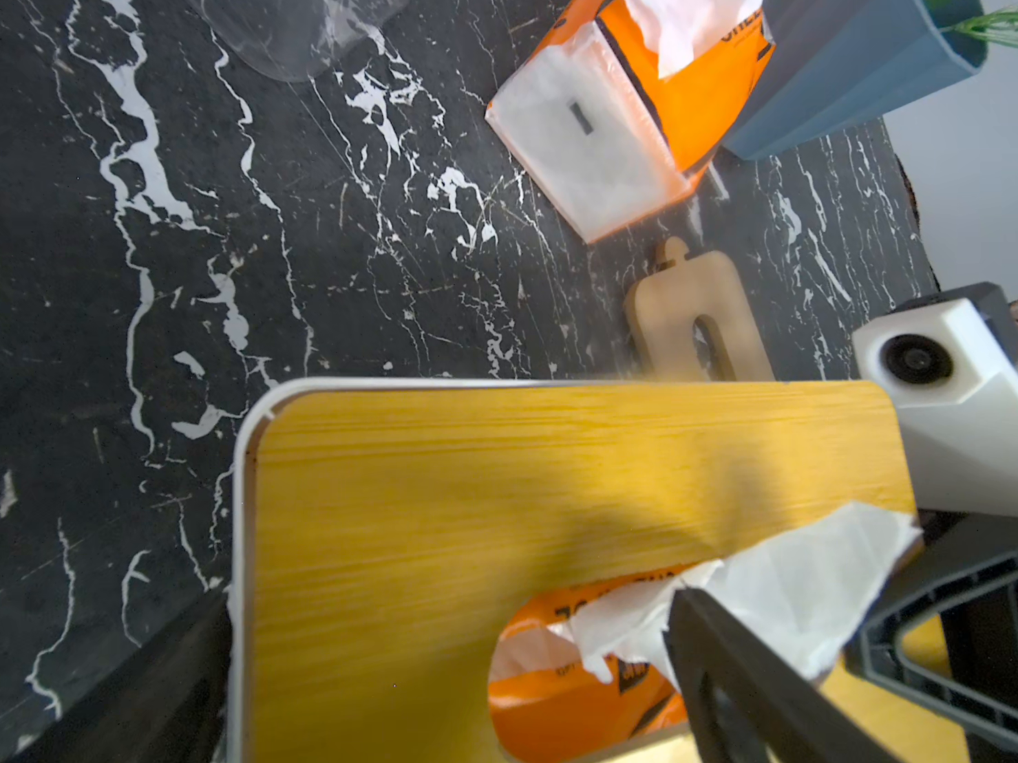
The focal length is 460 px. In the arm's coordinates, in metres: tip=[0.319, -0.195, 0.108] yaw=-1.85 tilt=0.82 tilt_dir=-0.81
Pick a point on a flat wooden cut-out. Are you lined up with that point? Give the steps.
Flat wooden cut-out: pixel (663, 308)
Going straight down, the gripper lands at: (453, 610)
Error right in the picture ≈ 0.189 m
Error up in the picture ≈ 0.113 m
Picture right, in the arm's axes = (cos(yaw), sin(yaw)) = (cos(-1.85), sin(-1.85)) = (-0.276, -0.961)
Picture up, in the arm's axes = (-sin(yaw), cos(yaw)) = (0.961, -0.276)
Move = error right * picture right + error up * picture up = 0.189 * (-0.276, -0.961) + 0.113 * (0.961, -0.276) = (0.056, -0.213) m
Goal = tip + move = (0.319, -0.195) + (0.056, -0.213) = (0.375, -0.408) m
Distance to move = sqrt(0.056^2 + (-0.213)^2) = 0.220 m
Lined up (within 0.02 m)? 0.220 >= 0.02, so no
